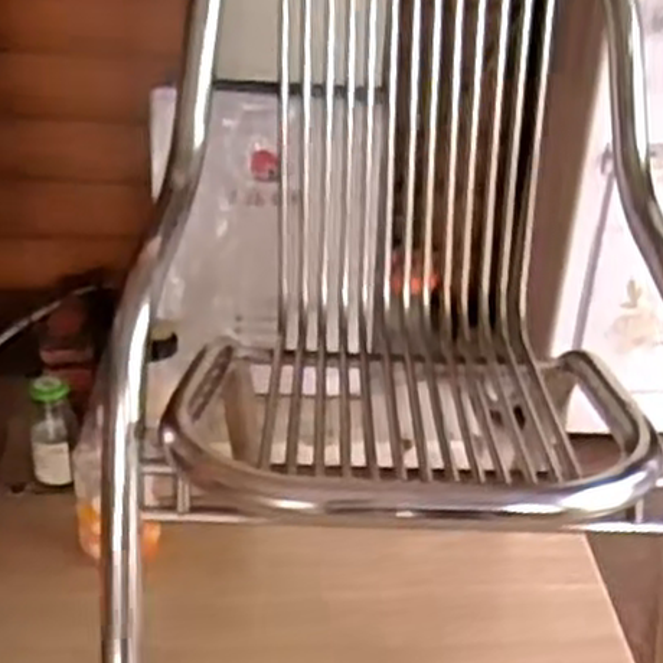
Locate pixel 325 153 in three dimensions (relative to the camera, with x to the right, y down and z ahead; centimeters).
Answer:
(-0.6, -20.1, 123.5)

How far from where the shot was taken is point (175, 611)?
1406 millimetres

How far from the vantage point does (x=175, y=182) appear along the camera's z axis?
113.5 cm

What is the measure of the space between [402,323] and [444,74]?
0.285 meters

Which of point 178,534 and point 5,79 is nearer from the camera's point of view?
point 178,534

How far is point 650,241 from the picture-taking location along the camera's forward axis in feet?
3.611

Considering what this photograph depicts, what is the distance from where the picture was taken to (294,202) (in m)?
1.229

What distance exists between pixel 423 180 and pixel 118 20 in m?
0.661

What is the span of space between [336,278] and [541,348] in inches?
18.89

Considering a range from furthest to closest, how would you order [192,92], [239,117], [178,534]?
[239,117]
[178,534]
[192,92]

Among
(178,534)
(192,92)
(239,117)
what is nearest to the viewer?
(192,92)

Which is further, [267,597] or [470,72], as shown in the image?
[267,597]

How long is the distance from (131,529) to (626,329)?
85.3cm

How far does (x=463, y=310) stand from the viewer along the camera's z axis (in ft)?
4.064

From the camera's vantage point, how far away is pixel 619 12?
3.796ft

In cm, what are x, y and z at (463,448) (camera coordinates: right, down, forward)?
(19.0, 16.9, 152.2)

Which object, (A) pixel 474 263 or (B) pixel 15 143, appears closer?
(A) pixel 474 263

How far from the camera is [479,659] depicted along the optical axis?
1337 millimetres

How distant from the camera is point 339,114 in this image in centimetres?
123.2

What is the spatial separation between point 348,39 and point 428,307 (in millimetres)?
312

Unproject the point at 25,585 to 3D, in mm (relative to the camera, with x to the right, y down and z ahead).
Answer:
(-394, 329, 1386)

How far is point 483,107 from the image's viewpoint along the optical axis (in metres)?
1.223

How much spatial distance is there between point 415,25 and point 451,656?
0.775 metres
